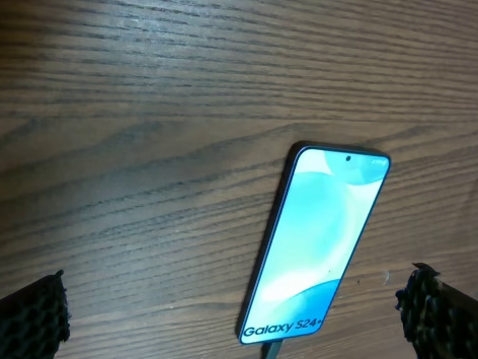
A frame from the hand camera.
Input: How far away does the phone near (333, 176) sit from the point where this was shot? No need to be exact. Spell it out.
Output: Two hundred four millimetres
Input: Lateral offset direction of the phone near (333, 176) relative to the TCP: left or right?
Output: Right
